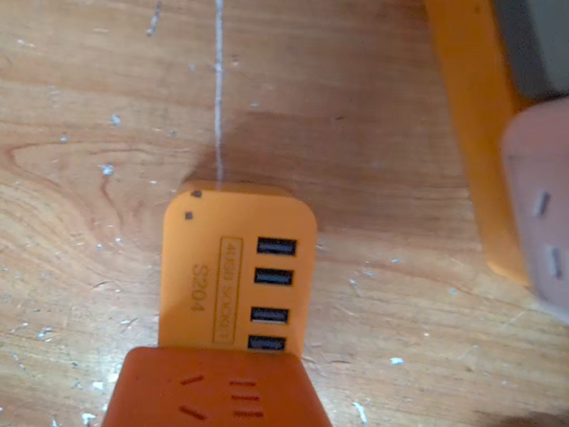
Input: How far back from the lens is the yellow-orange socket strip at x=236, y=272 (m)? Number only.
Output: 0.109
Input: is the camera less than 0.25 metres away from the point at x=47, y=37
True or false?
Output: true
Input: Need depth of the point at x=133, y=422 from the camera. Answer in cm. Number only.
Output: 7.6
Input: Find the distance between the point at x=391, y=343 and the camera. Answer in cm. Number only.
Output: 16.3
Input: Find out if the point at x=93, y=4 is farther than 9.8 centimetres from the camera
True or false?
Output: true
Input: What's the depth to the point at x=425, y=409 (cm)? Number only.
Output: 16.8
